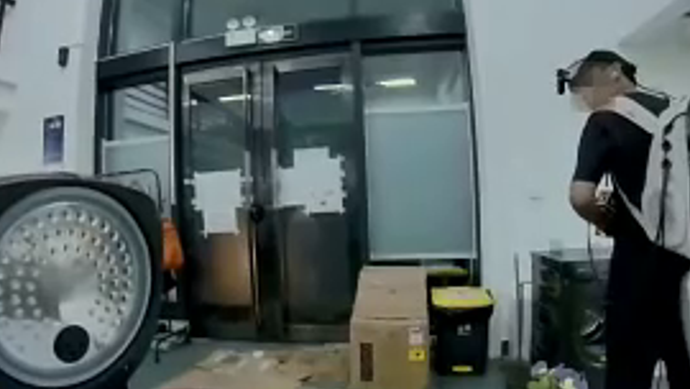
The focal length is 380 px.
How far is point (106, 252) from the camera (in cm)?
43.5
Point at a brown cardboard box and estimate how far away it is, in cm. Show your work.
Location: (392, 310)
Opposite edges: (351, 331), (428, 331)
Apparent span = 428 − 351 = 77 px
True span ≈ 45.6 cm
Distance from the camera = focal length × true span ÷ apparent span = 380 × 45.6 ÷ 77 = 225.0 cm
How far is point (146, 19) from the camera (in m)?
3.495
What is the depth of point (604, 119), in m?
1.114
